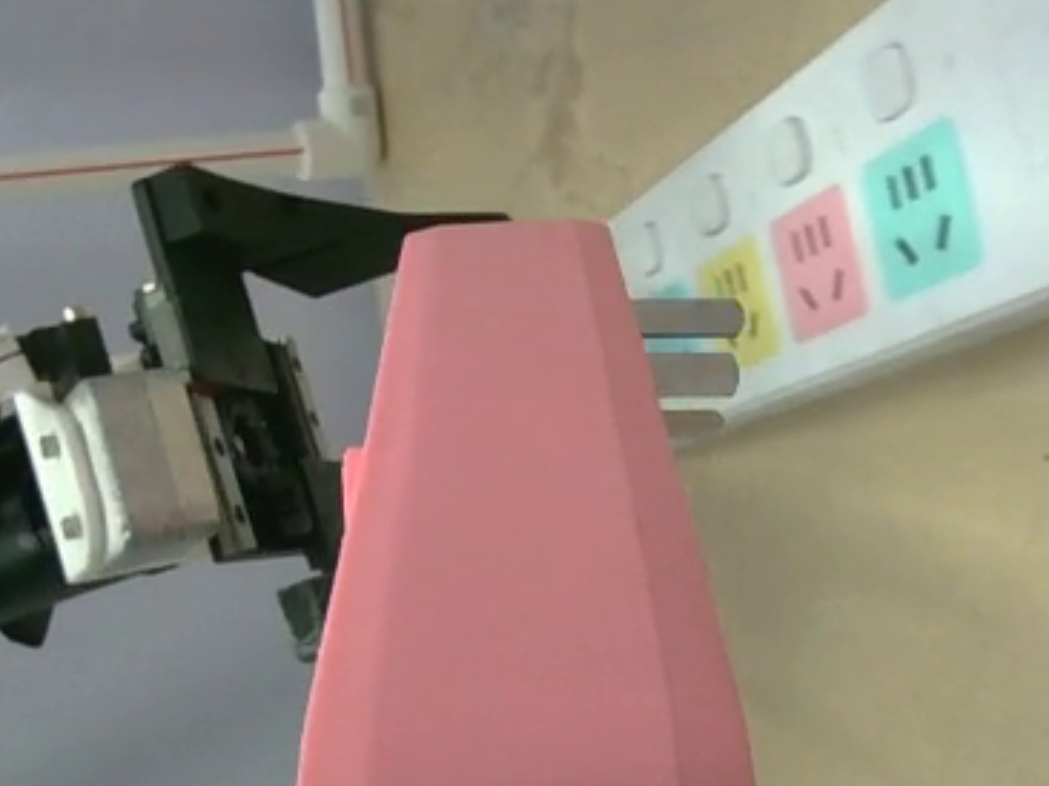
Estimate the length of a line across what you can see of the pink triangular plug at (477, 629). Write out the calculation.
True span: about 3.2 cm
Endpoints: (325, 629), (720, 629)
Span in the image = 720 - 325 = 395 px
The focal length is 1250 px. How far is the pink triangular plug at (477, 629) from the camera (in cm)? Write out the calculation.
Depth = focal length * true span / span in the image = 1250 * 3.2 / 395 = 10.1 cm
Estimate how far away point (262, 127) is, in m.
0.761
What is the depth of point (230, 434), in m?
0.349
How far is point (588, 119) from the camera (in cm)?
48.7
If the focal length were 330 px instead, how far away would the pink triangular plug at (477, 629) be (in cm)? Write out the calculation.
Depth = focal length * true span / span in the image = 330 * 3.2 / 395 = 2.7 cm
